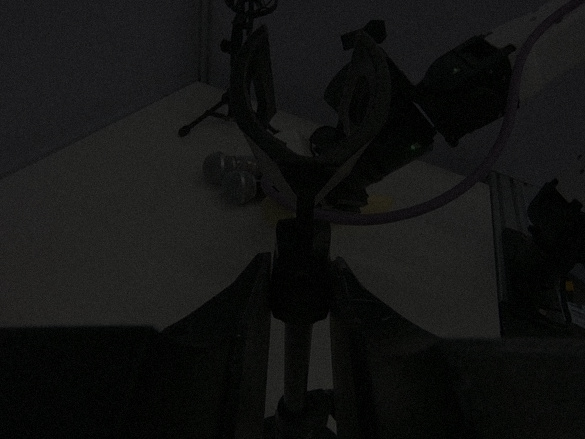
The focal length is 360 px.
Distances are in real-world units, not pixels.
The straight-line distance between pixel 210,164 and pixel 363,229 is 10.1 inches.
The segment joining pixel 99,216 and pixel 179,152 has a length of 7.6 inches.
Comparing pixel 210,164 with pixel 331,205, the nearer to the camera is pixel 331,205.
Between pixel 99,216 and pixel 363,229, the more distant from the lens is pixel 363,229.
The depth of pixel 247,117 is 3.7 inches.
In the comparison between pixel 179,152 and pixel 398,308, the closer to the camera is pixel 398,308.
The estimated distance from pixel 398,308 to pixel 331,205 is 6.5 inches.
